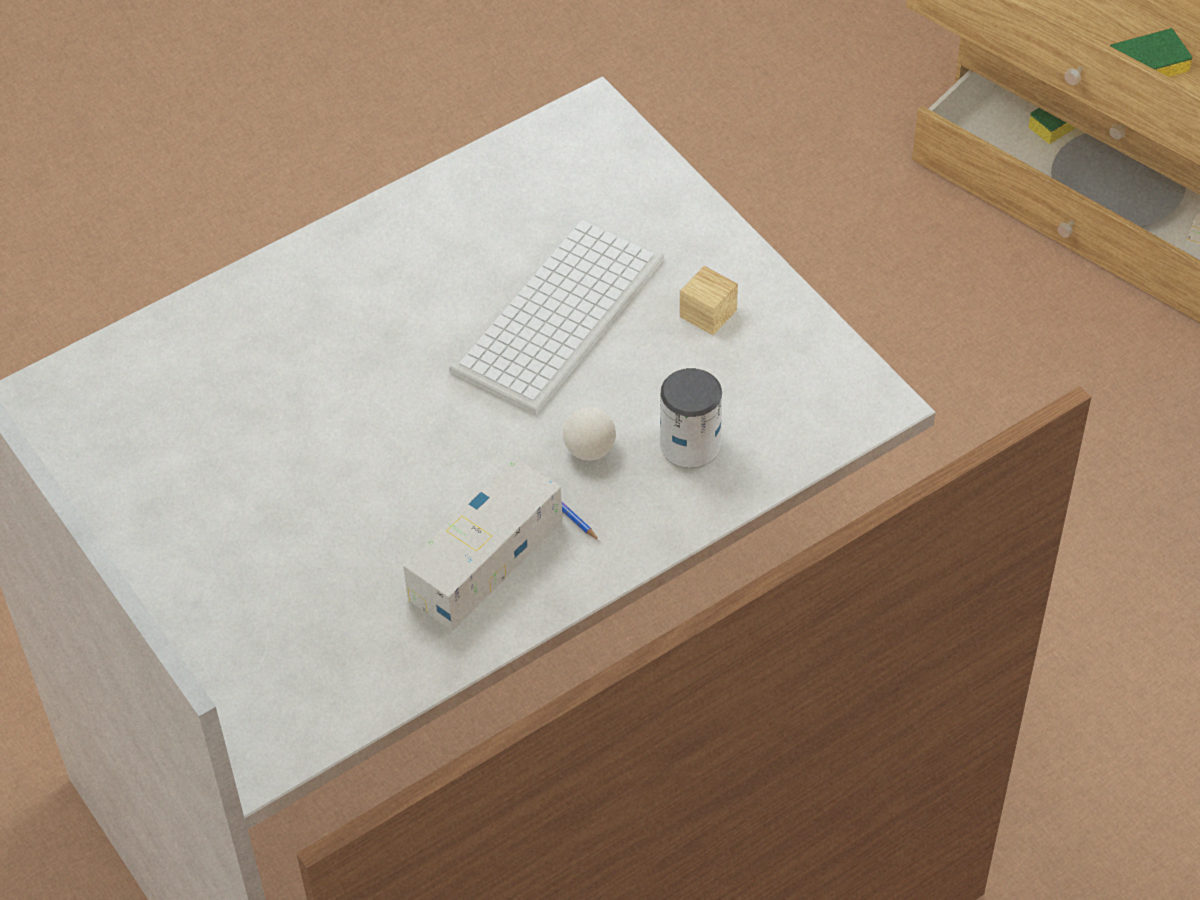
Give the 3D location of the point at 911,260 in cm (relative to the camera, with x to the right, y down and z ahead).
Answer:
(55.0, -33.5, 456.9)

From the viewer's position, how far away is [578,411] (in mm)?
3125

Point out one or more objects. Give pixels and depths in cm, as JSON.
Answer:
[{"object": "can", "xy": [690, 417], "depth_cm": 305.8}]

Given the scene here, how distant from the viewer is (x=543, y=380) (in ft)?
10.525

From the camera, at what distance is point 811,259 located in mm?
4575

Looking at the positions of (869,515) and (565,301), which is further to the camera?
(565,301)

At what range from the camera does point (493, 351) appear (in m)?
3.238

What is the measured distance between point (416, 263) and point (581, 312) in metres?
0.236

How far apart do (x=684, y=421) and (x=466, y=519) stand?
0.935 feet

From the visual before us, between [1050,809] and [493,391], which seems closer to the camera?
[493,391]

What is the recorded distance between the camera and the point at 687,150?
4.741 meters

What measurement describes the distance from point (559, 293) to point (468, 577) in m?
0.486

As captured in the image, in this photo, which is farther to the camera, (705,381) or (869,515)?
(705,381)

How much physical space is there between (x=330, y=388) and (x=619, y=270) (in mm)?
402

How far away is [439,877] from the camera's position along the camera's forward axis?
8.933ft

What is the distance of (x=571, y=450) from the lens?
3.124m

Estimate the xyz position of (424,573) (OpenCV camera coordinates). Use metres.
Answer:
(-0.201, 0.142, 2.970)

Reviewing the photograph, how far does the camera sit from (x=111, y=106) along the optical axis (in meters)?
4.835
